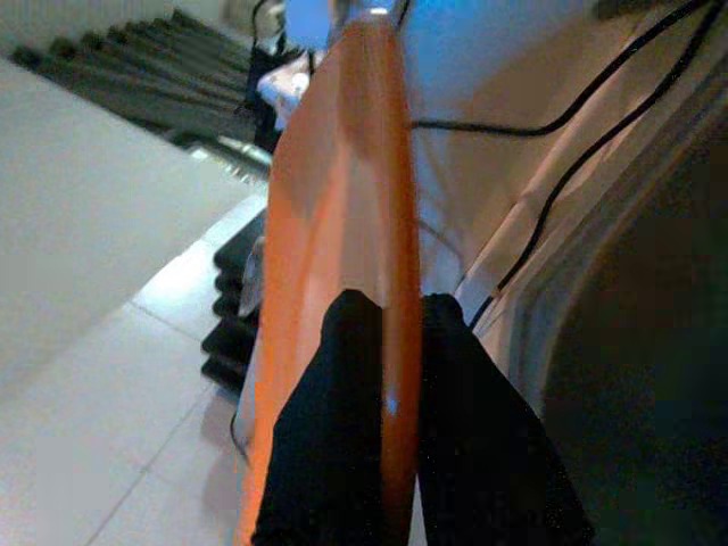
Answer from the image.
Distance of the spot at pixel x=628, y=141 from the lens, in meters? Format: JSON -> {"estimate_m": 0.321}
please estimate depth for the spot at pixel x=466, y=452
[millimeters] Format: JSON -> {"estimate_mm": 61}
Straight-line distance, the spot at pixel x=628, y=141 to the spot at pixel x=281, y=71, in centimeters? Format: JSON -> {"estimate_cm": 31.3}
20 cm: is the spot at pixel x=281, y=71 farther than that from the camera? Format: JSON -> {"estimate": true}
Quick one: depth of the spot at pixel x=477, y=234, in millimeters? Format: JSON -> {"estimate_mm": 458}
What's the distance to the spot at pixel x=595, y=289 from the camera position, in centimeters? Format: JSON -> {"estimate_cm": 31.0}
